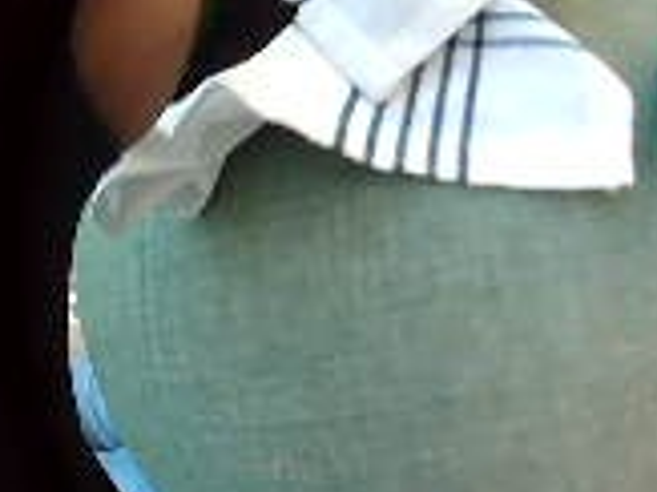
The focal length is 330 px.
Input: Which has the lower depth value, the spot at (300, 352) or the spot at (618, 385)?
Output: the spot at (618, 385)
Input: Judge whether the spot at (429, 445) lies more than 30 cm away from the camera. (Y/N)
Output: N
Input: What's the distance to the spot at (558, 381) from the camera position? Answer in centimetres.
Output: 9.4 cm
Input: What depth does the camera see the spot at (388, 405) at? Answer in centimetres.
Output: 12.6 cm
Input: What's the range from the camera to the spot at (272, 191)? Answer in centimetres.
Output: 17.2 cm
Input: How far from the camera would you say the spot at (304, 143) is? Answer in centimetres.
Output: 16.6 cm
